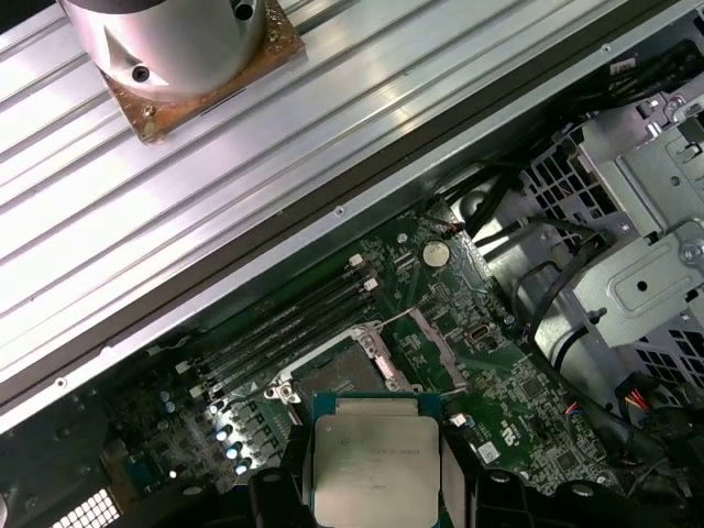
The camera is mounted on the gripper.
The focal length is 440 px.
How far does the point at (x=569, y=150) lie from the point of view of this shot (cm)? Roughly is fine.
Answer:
27 cm
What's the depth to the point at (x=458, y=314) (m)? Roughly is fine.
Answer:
0.33 m
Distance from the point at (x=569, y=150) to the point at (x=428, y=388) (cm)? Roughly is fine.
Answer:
19 cm
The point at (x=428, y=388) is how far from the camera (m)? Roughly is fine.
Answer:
0.32 m
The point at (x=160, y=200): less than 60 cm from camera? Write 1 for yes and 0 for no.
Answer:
1
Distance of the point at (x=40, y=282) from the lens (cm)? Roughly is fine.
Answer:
35 cm
